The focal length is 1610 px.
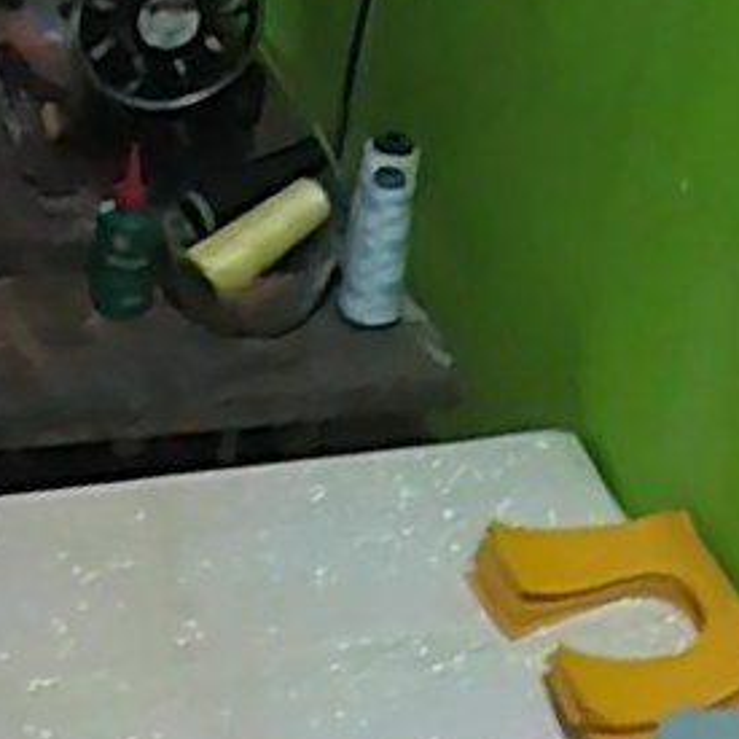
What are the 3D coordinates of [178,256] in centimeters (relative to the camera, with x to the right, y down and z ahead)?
(-12.9, -7.6, 108.6)

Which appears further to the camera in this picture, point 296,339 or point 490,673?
point 296,339

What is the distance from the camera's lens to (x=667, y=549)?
92.4 cm

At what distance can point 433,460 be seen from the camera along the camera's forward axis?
1.00 meters

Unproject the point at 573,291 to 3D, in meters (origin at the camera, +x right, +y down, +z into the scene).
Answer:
(0.132, -0.051, 1.044)

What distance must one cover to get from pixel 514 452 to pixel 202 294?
25.4 cm

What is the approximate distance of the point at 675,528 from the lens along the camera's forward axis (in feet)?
3.05

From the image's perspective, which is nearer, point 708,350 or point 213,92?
point 708,350

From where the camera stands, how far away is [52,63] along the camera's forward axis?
1358 mm

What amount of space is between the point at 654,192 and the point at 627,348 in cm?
10.9

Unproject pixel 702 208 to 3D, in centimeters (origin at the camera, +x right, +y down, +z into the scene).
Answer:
(18.7, -9.1, 90.0)

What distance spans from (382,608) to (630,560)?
14.3 cm

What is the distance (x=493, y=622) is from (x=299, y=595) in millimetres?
107

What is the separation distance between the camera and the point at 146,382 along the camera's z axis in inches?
41.74

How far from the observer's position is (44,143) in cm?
124.6

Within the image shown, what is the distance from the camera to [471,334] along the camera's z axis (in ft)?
3.71

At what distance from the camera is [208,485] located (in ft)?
3.14

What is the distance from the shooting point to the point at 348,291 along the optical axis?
1.14m

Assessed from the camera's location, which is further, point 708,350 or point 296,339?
point 296,339

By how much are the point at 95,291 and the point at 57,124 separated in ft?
0.61
